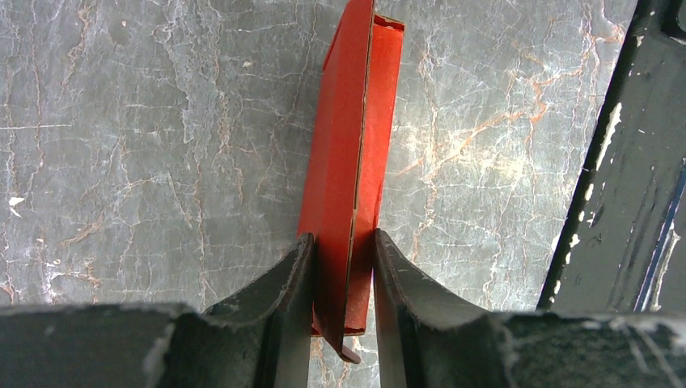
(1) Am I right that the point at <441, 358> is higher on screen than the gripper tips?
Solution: no
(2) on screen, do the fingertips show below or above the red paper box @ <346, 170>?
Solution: below
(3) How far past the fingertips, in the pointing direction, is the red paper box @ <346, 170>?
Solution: 0.6 cm
